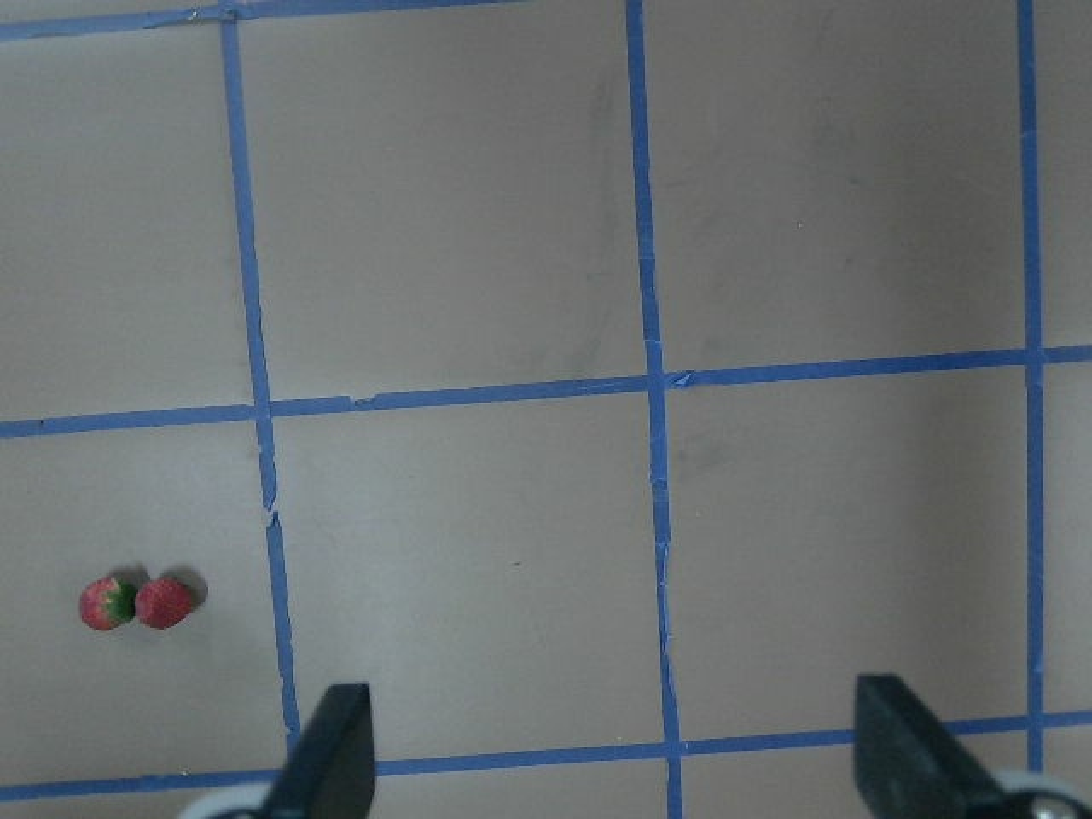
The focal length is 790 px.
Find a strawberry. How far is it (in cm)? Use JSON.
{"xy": [108, 598], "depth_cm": 47.4}
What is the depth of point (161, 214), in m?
0.479
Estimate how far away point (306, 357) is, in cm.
48.8
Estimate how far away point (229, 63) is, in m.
0.471
